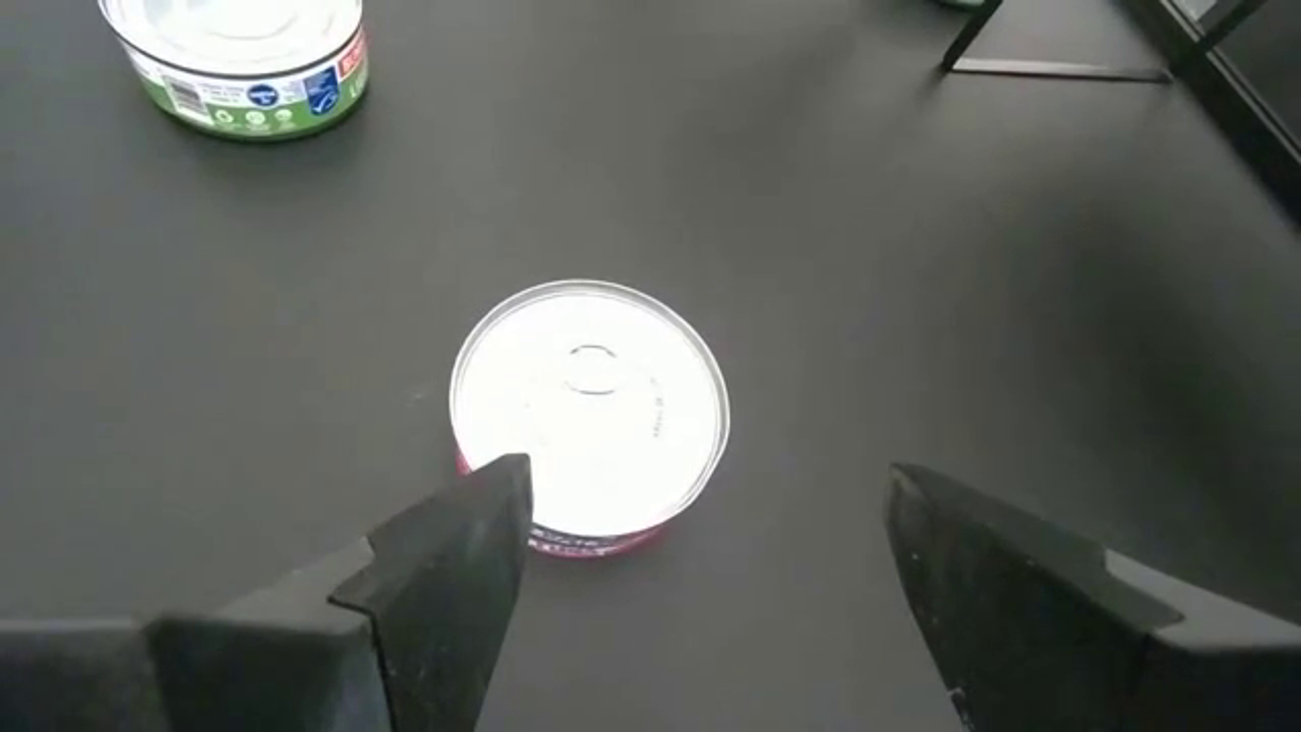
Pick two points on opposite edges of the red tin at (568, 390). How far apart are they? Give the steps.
Real span ≈ 8.4 cm
Edge pixels: (493, 311), (683, 512)
Span in the image = sqrt((683 - 493)^2 + (512 - 311)^2) = 277 px
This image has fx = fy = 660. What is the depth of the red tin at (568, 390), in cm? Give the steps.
Depth = focal length * real span / span in the image = 660 * 8.4 / 277 = 20.0 cm
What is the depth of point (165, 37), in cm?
22.8
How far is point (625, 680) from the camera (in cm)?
19.7
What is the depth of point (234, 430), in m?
0.204
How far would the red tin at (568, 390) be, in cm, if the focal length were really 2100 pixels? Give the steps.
Depth = focal length * real span / span in the image = 2100 * 8.4 / 277 = 63.7 cm
